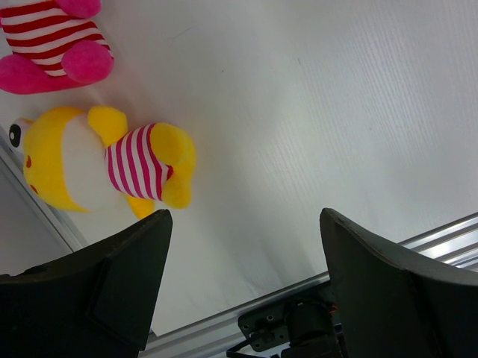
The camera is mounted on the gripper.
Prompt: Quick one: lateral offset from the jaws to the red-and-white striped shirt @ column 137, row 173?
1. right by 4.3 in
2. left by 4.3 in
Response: 2

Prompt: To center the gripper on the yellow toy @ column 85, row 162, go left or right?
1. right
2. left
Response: 2

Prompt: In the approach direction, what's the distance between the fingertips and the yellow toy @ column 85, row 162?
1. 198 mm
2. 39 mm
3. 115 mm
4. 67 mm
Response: 3

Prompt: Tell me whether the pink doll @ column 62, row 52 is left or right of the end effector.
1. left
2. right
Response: 1

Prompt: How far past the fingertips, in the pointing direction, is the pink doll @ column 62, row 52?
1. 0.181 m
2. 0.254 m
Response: 1

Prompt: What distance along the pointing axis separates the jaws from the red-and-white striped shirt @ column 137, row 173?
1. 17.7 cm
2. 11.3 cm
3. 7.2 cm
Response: 2

